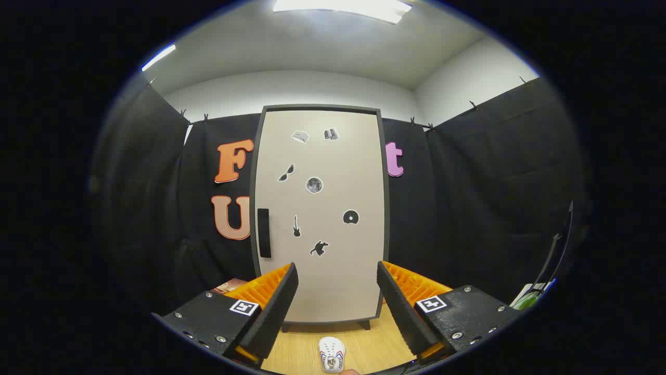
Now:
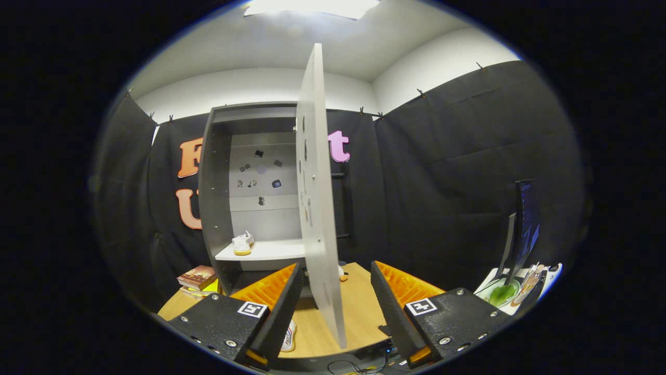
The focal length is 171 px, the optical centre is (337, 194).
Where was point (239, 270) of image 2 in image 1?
hidden
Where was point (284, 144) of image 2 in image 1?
hidden
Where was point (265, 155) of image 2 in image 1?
hidden
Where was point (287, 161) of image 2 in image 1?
hidden
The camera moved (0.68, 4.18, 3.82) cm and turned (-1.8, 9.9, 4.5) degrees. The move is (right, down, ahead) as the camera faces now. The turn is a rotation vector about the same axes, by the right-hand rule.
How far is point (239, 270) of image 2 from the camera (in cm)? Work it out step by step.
Match in image 1: hidden, so can't triangulate
Depth ≈ 62.8 cm
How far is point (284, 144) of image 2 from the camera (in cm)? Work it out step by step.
Match in image 1: hidden, so can't triangulate
Depth ≈ 82.2 cm
